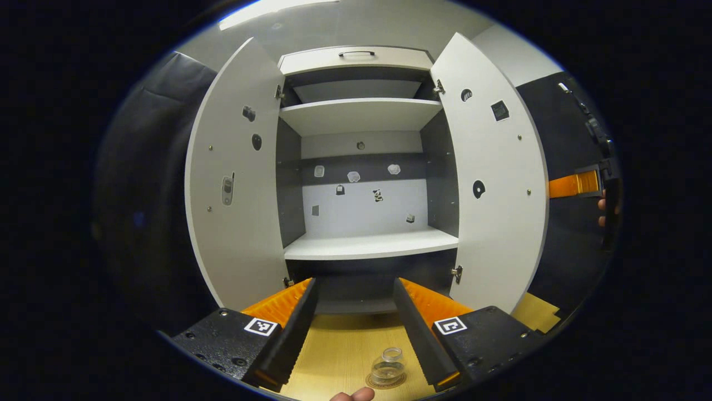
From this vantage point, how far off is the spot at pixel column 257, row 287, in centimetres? Around 26.2 centimetres.
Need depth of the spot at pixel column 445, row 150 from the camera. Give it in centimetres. It's 47.3 centimetres away.
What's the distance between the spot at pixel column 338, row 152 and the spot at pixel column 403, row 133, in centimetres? 28.5 centimetres
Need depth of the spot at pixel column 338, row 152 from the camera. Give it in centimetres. Close to 67.0 centimetres.
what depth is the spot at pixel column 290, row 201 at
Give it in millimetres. Roughly 538 millimetres.
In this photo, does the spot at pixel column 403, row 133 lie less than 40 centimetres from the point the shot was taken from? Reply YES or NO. NO
